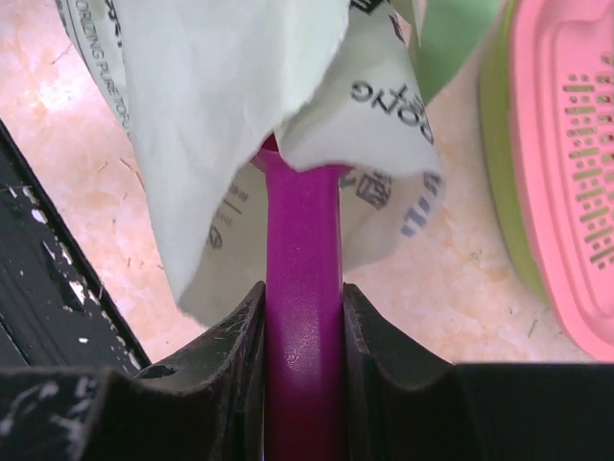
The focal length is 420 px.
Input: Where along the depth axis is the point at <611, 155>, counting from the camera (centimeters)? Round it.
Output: The depth is 26 cm.
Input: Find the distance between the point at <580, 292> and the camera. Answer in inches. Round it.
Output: It's about 10 in away.
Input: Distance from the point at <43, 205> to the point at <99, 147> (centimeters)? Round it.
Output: Close to 6 cm.
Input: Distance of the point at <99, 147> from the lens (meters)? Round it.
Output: Depth: 0.31 m.
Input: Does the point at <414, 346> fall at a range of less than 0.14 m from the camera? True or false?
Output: True
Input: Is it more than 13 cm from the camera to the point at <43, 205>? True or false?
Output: True
